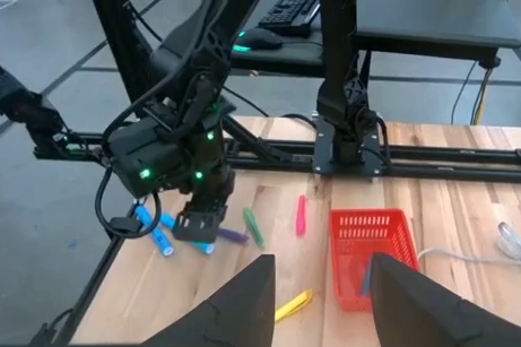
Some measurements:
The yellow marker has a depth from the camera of 20.1 in.
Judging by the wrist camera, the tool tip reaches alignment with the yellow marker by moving down.
